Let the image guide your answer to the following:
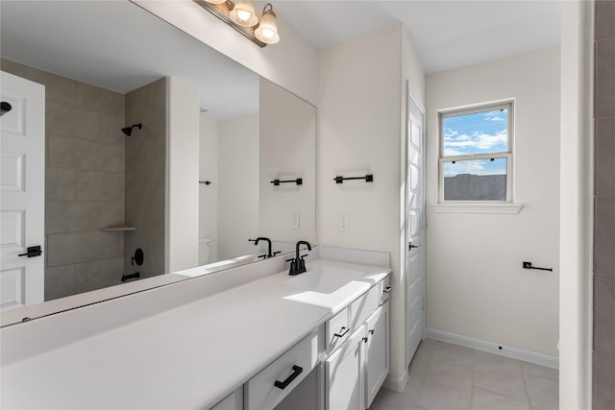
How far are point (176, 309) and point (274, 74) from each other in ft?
4.78

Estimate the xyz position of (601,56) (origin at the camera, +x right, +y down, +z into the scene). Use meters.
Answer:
(0.87, -0.44, 0.81)

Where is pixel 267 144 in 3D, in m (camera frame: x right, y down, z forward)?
(-0.27, -0.41, 1.84)

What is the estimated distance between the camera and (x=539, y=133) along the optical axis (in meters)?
2.24

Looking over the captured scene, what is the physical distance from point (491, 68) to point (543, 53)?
35 centimetres

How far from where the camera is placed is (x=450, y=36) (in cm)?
204

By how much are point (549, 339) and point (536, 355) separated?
0.55 ft

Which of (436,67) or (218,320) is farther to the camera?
(436,67)

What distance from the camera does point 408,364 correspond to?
7.05 feet

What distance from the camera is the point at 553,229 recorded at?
7.23 ft

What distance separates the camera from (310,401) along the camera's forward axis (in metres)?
1.16

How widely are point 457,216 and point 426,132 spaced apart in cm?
86

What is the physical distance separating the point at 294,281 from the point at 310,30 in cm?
174

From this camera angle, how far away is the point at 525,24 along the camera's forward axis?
192 cm

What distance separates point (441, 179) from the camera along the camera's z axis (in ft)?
8.75

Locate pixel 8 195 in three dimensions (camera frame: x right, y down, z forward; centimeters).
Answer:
(-82, -3, 75)

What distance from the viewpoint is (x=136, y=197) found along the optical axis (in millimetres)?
1061

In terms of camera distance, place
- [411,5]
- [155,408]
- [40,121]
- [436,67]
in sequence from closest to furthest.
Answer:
[155,408], [40,121], [411,5], [436,67]

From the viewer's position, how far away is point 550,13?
5.95ft

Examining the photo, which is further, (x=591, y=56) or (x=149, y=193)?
(x=149, y=193)

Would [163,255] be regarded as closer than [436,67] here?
Yes

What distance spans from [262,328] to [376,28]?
205 centimetres

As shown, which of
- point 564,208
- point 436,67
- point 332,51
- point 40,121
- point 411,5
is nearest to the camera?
point 40,121
